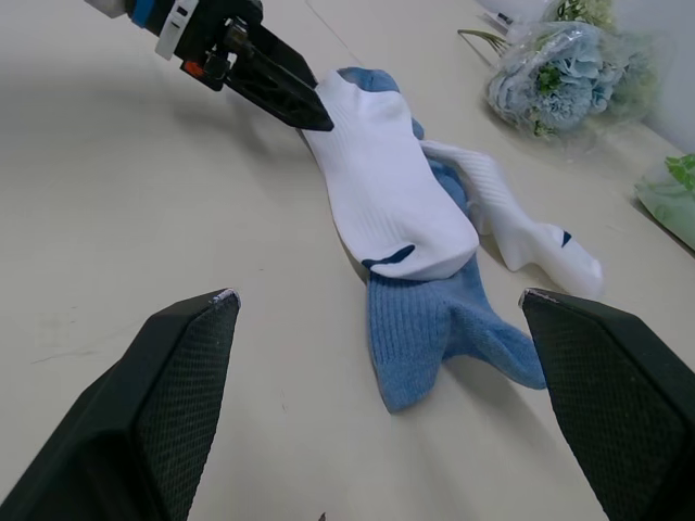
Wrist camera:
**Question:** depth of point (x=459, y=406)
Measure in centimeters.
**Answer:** 21.0 centimetres.

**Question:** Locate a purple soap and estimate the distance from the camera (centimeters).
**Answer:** I don't see a purple soap.

